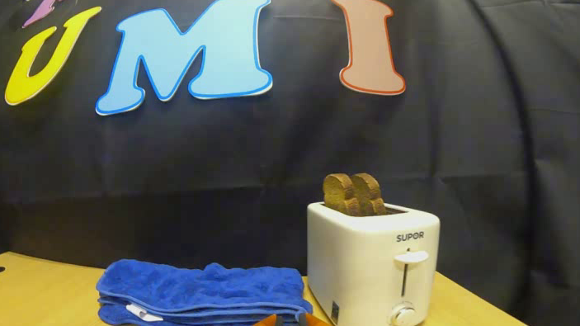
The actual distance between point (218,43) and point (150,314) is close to 54.4 cm.
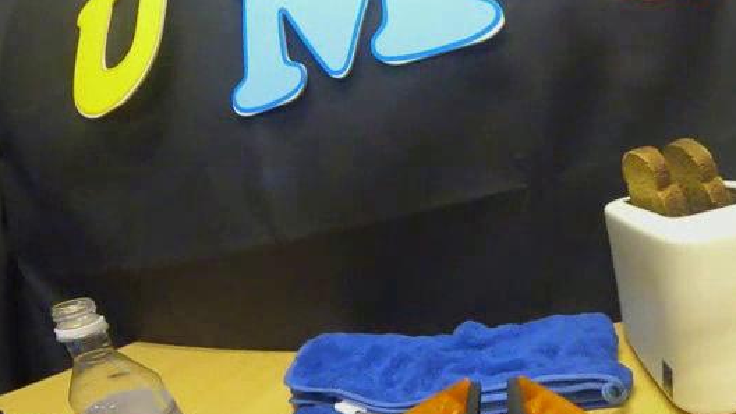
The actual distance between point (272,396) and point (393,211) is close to 28.3 cm.
